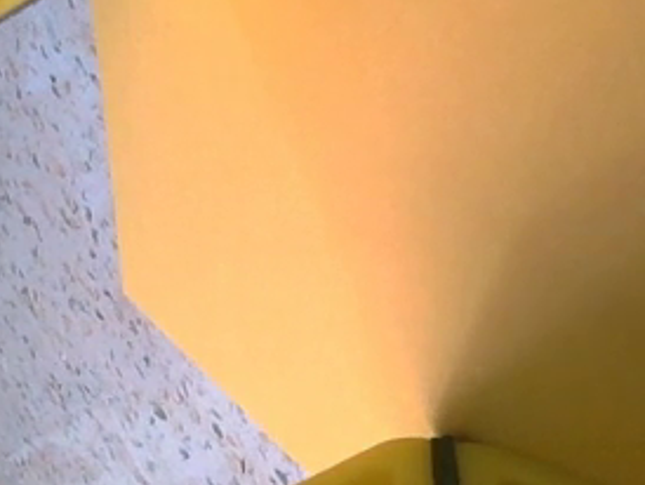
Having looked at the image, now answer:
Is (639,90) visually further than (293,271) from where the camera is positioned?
No

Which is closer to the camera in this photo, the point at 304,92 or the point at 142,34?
the point at 304,92

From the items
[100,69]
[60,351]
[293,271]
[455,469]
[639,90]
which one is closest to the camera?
[639,90]

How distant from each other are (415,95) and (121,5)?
54mm

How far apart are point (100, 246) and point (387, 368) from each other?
73mm

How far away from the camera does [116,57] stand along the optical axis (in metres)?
0.124

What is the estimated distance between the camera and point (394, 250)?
9.0cm

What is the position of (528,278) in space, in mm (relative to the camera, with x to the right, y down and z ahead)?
(17, 3, 76)

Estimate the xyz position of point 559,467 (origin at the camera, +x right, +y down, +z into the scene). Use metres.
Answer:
(0.021, 0.020, 0.082)

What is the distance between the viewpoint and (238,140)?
0.106m

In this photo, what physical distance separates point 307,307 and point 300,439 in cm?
2.2

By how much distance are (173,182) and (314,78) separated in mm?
40

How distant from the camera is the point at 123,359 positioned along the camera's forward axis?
6.56 inches

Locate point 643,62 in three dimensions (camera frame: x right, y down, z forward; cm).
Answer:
(2.1, -1.2, 5.9)

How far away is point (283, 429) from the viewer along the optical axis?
0.408ft

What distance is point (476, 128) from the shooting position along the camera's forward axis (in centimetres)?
7.4

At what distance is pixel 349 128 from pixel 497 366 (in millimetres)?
26

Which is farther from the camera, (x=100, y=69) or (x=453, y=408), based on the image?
(x=100, y=69)

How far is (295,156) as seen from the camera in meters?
0.098

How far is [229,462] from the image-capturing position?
145 millimetres

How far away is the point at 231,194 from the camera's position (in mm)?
112

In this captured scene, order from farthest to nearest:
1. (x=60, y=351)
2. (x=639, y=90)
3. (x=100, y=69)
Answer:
(x=60, y=351)
(x=100, y=69)
(x=639, y=90)
